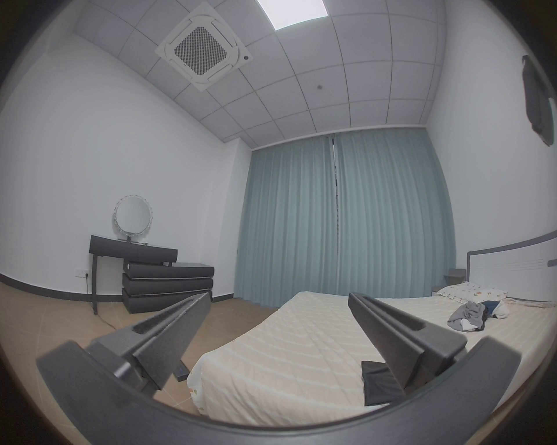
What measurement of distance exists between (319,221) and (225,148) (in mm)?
2287

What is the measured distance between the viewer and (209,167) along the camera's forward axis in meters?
2.490

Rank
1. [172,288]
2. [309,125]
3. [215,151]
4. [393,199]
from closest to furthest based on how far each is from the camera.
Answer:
[172,288] → [393,199] → [309,125] → [215,151]

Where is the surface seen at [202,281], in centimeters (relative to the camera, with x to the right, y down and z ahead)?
(-107.5, 84.3, 193.7)

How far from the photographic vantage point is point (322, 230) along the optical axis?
2.052 m

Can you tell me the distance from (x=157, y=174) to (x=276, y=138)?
6.864 feet

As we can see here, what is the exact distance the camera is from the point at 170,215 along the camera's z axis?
185.9 centimetres

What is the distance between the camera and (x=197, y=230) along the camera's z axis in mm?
2300

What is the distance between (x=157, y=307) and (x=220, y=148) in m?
2.852

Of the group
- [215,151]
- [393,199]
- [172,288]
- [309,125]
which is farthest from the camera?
[215,151]

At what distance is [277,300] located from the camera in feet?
6.850

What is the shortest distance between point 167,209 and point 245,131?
1886mm

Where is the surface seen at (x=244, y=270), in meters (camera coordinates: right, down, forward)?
(-0.555, 0.793, 2.432)

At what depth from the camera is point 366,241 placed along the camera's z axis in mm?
1775

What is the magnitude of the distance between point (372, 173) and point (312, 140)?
1.208 m

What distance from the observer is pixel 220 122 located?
223.6 centimetres

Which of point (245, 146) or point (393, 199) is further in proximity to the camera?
point (245, 146)

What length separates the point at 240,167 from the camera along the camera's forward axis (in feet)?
8.885

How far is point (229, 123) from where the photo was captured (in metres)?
2.262

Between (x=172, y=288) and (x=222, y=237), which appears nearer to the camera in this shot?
(x=172, y=288)

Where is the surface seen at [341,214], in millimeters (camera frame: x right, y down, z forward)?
(872, -121, 1995)

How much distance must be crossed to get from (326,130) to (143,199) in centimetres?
294.7

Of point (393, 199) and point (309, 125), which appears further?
point (309, 125)
